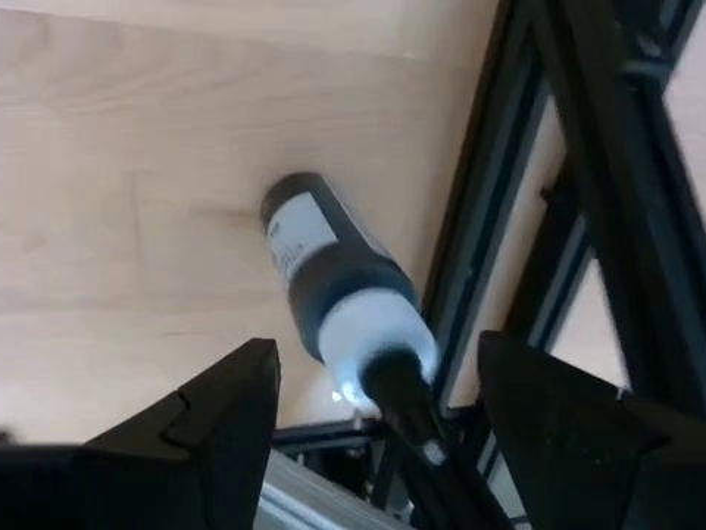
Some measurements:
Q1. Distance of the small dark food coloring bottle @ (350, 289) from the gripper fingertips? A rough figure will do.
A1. 0.03 meters.

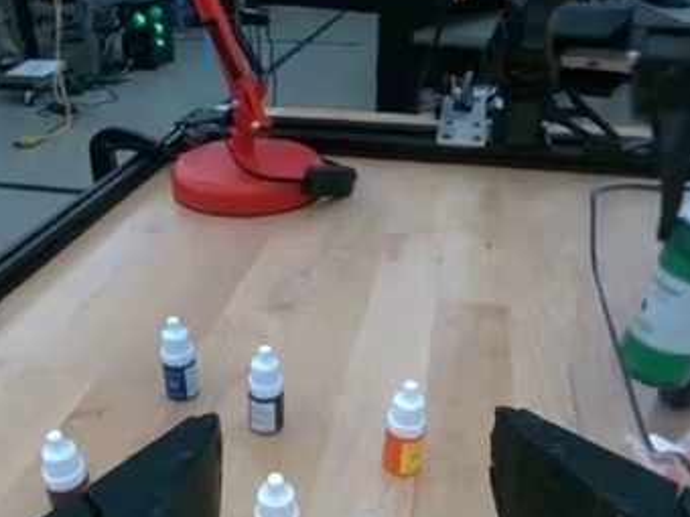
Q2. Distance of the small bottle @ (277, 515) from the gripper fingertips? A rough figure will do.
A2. 0.15 meters.

